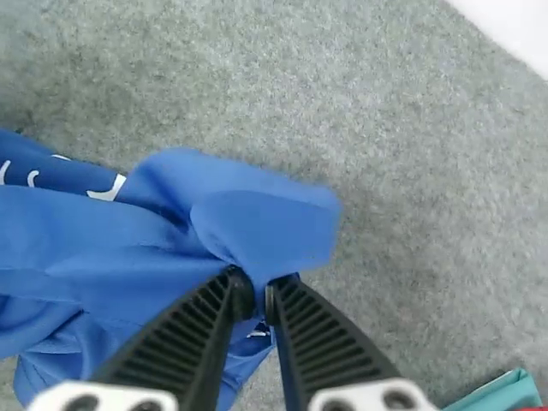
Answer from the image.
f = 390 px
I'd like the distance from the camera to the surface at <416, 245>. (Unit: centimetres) around 28.0 centimetres
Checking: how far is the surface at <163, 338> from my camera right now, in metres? around 0.092 metres
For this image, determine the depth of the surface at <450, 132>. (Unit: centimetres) around 29.8 centimetres
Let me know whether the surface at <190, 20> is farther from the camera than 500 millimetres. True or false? false
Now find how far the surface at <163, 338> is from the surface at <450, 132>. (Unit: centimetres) around 27.4 centimetres
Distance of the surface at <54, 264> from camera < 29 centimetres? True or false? true
